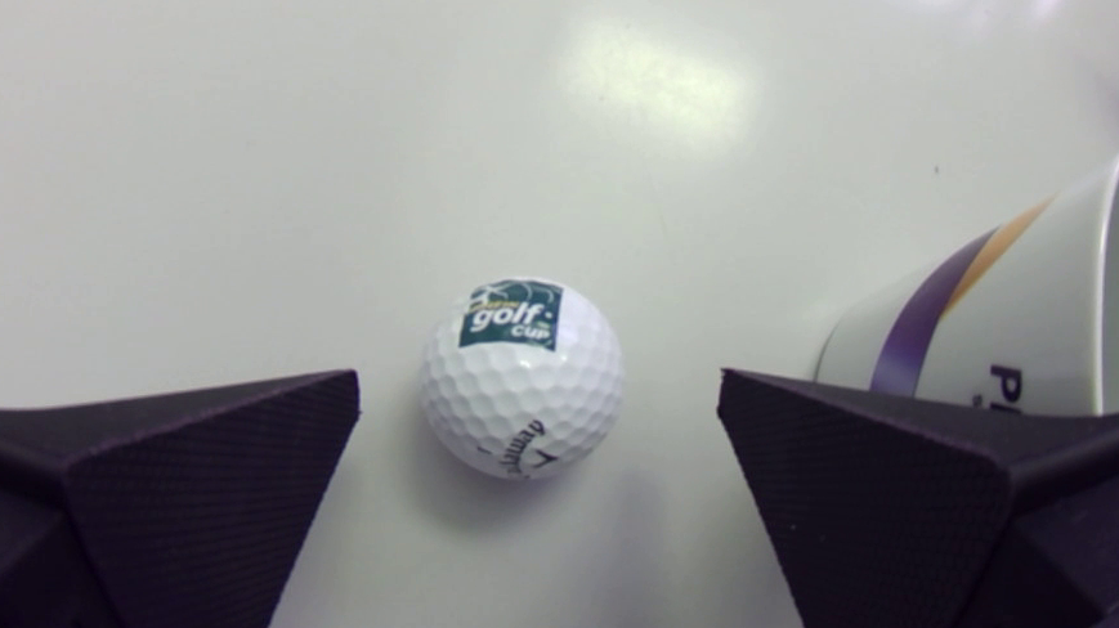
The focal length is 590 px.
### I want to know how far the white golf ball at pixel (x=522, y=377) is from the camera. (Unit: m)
0.104 metres or so.

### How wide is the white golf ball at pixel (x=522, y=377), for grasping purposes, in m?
Something like 0.039 metres.

